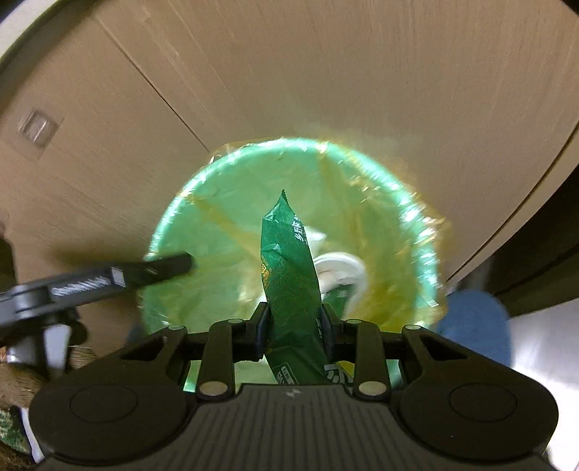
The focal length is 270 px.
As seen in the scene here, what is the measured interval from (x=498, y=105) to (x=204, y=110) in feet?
1.00

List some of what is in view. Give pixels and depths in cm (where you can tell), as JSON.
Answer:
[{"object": "clear stick-on hook", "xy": [38, 125]}, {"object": "green bin", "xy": [203, 232], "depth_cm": 33.5}, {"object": "green snack wrapper", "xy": [290, 261], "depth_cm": 12.8}]

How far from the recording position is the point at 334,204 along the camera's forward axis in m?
0.34

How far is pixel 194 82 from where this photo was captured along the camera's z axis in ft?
0.83

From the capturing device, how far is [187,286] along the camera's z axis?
33.3 cm

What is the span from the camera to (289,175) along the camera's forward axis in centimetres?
32.3

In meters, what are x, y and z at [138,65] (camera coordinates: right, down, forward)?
(-0.164, -0.186, 0.199)

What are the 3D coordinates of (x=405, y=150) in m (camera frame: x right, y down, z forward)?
(0.111, -0.095, 0.244)

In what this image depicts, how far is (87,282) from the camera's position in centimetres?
12.7

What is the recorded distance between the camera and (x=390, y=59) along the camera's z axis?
15.7cm

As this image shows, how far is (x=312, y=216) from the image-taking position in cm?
37.0

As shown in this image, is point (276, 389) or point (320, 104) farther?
point (320, 104)

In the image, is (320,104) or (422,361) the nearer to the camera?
(422,361)

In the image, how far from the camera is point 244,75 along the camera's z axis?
0.24 m

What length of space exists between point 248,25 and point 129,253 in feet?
0.96

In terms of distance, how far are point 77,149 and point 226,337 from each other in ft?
0.82

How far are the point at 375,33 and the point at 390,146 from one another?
12.6 centimetres

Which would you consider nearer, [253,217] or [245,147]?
[245,147]
